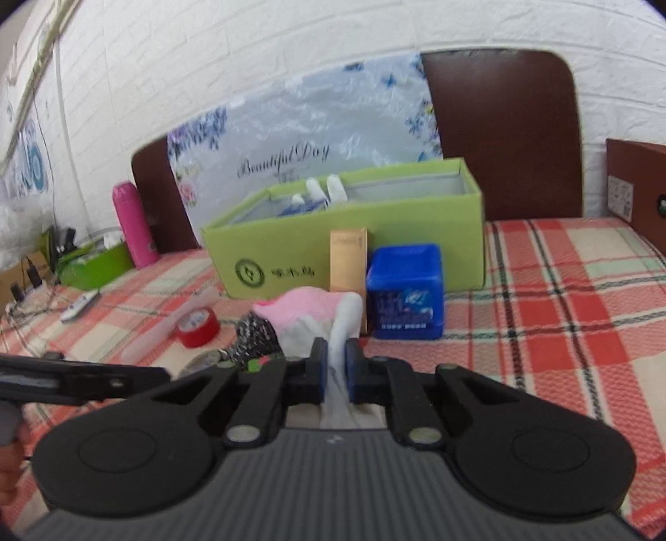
* **the carton at pixel (349, 254) compared to the glove at pixel (316, 316), nearer:** the glove
* **the green box at pixel (416, 208) compared to point (190, 276), nearer:** the green box at pixel (416, 208)
* **the steel scourer at pixel (256, 339) compared to point (264, 422), nearer:** point (264, 422)
* **point (124, 257) compared to point (195, 165), nearer:** point (195, 165)
* **point (593, 263) compared to point (400, 484), nearer:** point (400, 484)
* **point (365, 195) z-depth:** 39.6 cm
